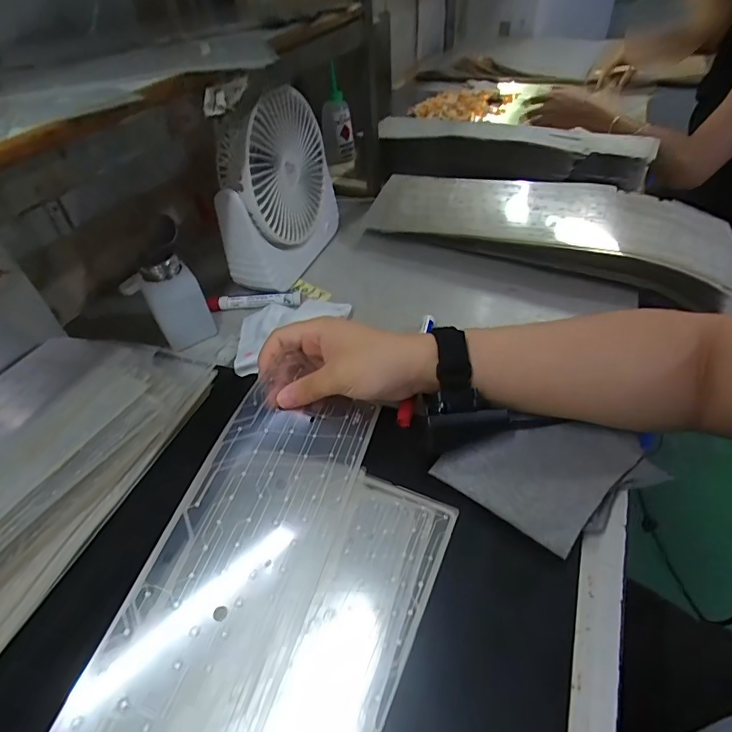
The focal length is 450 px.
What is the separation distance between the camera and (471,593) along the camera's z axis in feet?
0.953

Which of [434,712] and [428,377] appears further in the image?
[428,377]

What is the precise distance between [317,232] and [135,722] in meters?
0.525

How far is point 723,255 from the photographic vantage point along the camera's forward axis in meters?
0.495

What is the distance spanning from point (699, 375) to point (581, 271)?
0.209m

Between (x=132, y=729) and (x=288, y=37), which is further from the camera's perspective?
(x=288, y=37)

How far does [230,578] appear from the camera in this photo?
0.303 meters

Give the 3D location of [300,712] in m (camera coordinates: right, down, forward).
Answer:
(-0.037, 0.195, 0.251)

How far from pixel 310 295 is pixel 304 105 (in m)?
0.215

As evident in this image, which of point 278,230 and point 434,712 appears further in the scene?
point 278,230

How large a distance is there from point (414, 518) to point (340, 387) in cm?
11.2

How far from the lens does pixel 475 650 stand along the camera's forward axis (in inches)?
10.47

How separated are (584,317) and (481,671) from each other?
265mm

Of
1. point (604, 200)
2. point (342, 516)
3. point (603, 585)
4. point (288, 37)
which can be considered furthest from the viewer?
point (604, 200)

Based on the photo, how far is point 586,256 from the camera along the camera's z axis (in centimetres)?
49.5

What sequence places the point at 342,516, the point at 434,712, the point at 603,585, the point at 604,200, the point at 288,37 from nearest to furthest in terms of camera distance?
the point at 434,712 < the point at 603,585 < the point at 342,516 < the point at 288,37 < the point at 604,200

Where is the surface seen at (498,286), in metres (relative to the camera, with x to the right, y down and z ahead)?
(0.159, -0.095, 0.536)

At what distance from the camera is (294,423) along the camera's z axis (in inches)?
14.65

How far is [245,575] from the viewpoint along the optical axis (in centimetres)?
30.6

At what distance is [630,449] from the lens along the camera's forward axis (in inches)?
13.98

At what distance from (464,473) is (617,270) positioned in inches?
12.27

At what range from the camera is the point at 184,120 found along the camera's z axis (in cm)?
34.4

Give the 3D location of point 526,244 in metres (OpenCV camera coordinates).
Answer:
(0.189, -0.144, 0.528)
